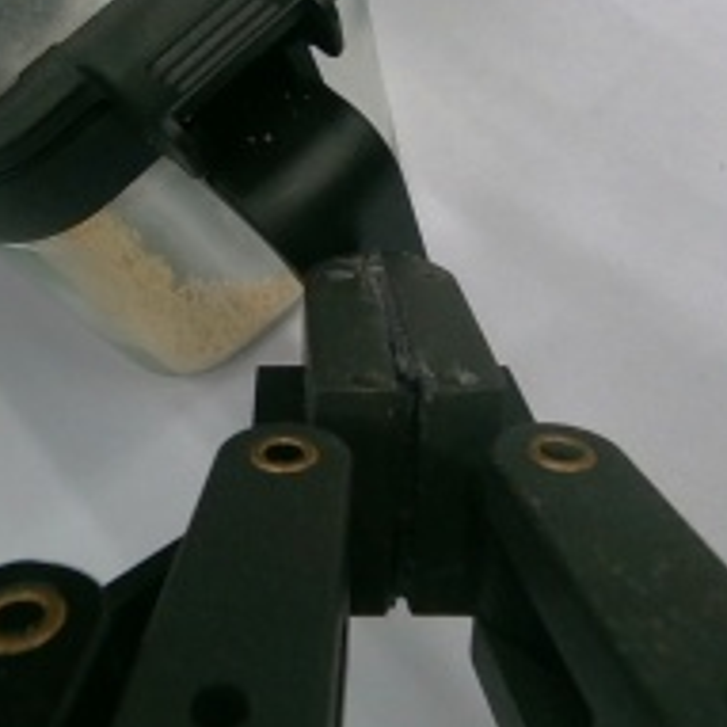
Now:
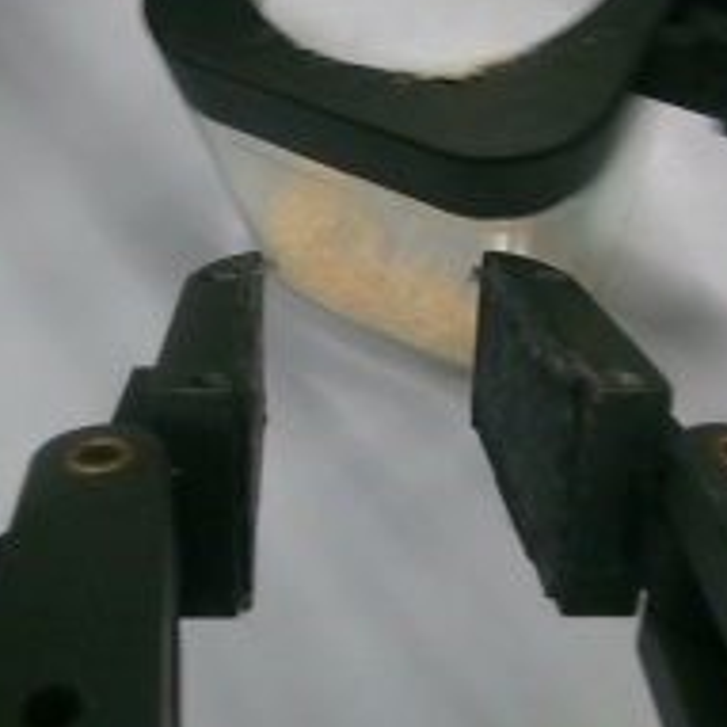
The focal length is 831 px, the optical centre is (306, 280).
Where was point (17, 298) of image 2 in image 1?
out of view
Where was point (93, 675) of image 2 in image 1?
on the gripper
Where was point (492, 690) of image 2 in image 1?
out of view
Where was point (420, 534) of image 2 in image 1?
hidden
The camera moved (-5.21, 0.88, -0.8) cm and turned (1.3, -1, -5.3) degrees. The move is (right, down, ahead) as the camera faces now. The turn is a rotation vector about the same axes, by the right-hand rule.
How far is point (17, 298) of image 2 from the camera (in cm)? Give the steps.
Match in image 1: out of view, so can't triangulate
Estimated depth ≈ 20.8 cm
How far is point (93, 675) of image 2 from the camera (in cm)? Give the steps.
Match in image 1: it moves with the camera, so can't triangulate
Estimated depth ≈ 5.0 cm
